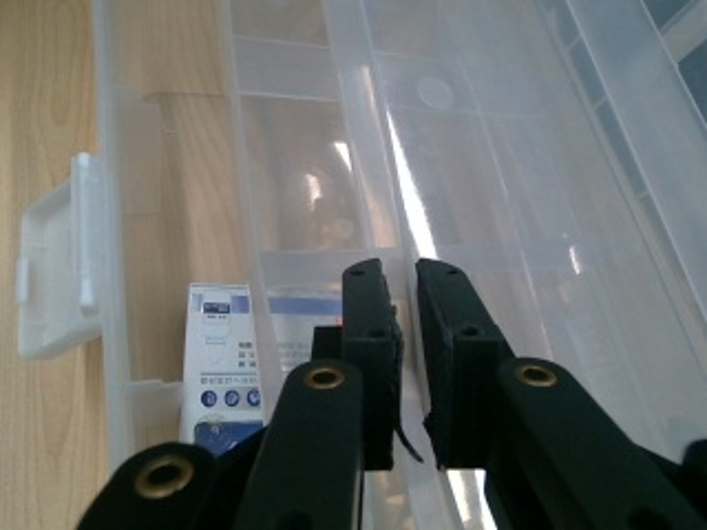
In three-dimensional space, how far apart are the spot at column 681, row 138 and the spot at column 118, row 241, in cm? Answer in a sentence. The direct distance between the spot at column 681, row 138 and the spot at column 118, row 241 works out to 27.5 centimeters.
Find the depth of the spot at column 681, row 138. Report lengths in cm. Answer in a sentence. Looking through the camera, the spot at column 681, row 138 is about 24.9 centimeters away.
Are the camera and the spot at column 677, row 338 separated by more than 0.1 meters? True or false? True.
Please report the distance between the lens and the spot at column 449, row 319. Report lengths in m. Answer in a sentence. The estimated depth of the spot at column 449, row 319 from the camera is 0.081 meters.
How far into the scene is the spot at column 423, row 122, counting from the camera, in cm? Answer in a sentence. In camera coordinates, the spot at column 423, row 122 has a depth of 22.4 centimeters.
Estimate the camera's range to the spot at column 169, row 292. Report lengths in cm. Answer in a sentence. The spot at column 169, row 292 has a depth from the camera of 27.0 centimeters.
